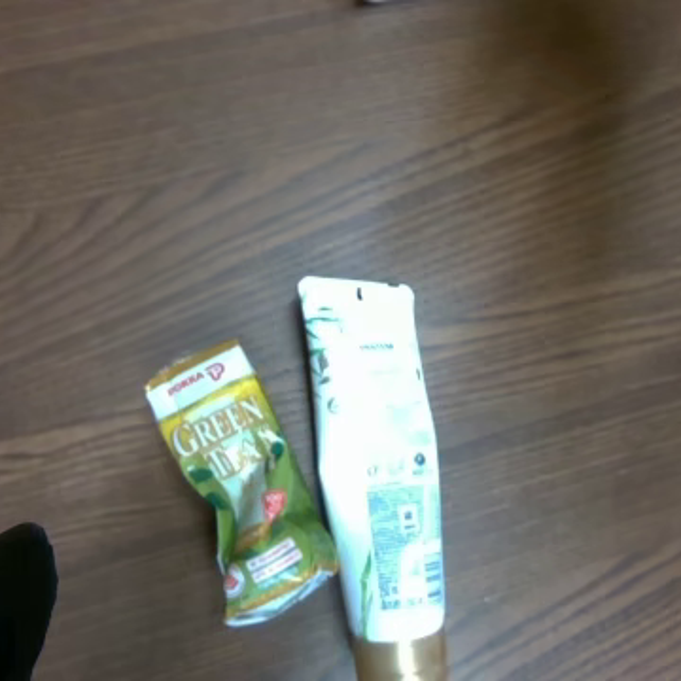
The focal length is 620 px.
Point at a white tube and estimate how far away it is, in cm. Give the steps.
Pixel: (377, 454)
Edges: (322, 483), (437, 471)
Apparent size = sqrt((437 - 322)**2 + (483 - 471)**2) = 116 px
True size ~ 5.9 cm
Distance from the camera = focal length * true size / apparent size = 620 * 5.9 / 116 = 31.5 cm
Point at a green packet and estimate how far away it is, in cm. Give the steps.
Pixel: (218, 422)
Edges: (199, 355), (288, 606)
Apparent size = sqrt((288 - 199)**2 + (606 - 355)**2) = 266 px
True size ~ 12.7 cm
Distance from the camera = focal length * true size / apparent size = 620 * 12.7 / 266 = 29.6 cm
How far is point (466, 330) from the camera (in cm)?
36.9
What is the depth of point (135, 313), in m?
0.346
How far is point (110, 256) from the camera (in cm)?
34.9
